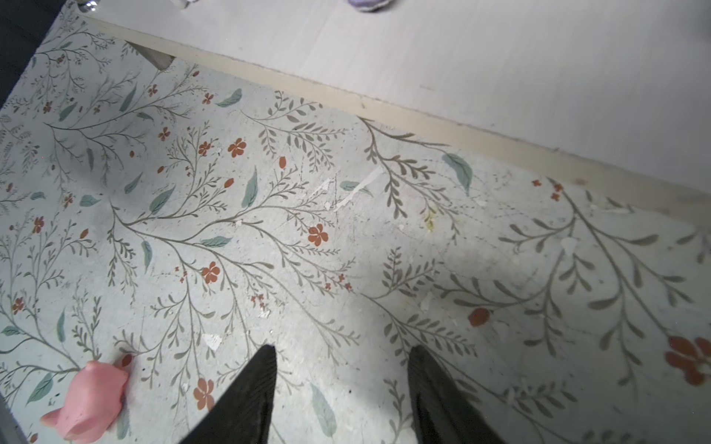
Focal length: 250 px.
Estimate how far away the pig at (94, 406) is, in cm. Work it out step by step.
Real size ≈ 3.7 cm
Edges: (69, 386), (113, 421)
Size in the image = sqrt((113 - 69)^2 + (421 - 386)^2) = 56 px
Distance from the camera = focal length * real size / size in the image = 250 * 3.7 / 56 = 16.5 cm
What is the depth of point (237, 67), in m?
0.141
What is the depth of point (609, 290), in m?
0.116
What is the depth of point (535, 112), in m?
0.082
